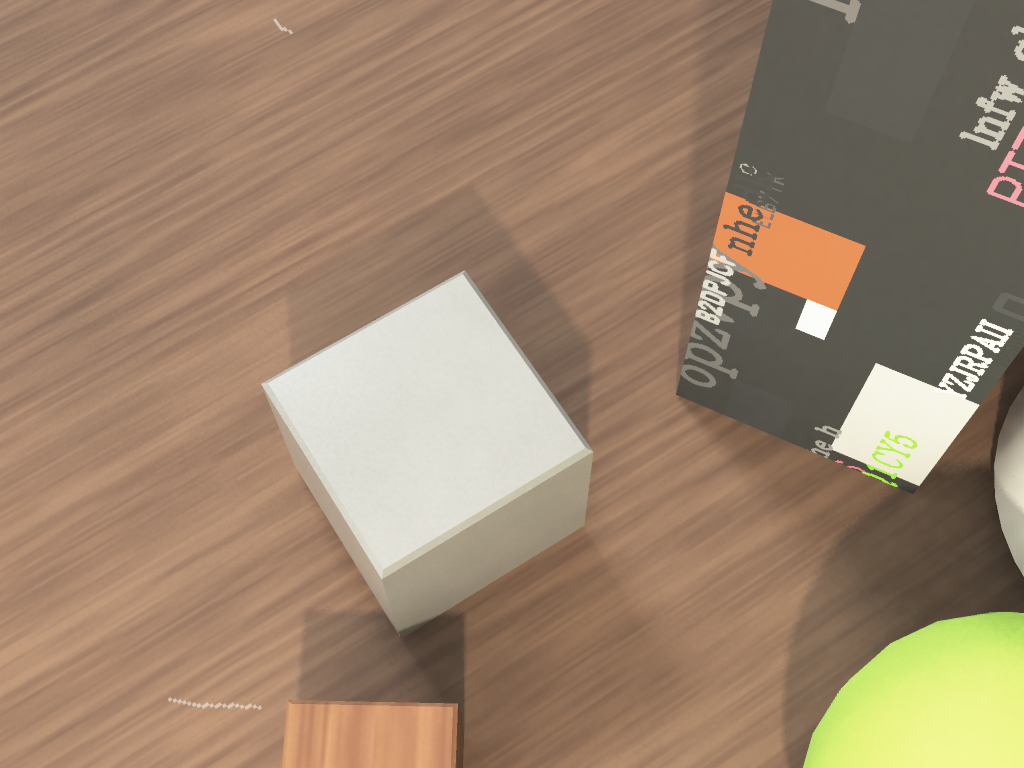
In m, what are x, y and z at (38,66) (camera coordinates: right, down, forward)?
(-0.121, -0.081, 0.362)

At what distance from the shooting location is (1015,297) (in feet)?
0.762

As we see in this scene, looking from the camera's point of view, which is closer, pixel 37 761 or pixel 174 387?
pixel 37 761

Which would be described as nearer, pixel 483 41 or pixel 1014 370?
pixel 1014 370

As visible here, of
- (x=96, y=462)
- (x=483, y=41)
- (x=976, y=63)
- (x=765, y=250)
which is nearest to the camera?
(x=976, y=63)

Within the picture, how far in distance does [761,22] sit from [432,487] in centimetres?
17.1

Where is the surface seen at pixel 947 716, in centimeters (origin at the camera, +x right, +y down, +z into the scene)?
(7.1, 5.4, 22.9)

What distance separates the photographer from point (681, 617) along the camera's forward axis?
0.992 ft

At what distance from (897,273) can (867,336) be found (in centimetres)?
2.4

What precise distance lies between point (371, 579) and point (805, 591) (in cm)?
9.4

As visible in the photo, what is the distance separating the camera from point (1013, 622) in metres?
0.245

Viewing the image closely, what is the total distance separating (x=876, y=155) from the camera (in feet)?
0.711

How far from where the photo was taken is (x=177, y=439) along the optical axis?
32.0 centimetres

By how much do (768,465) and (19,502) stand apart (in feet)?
0.548

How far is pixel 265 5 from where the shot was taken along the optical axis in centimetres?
37.0

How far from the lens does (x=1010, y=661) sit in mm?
233

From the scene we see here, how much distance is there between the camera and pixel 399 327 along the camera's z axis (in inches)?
10.98
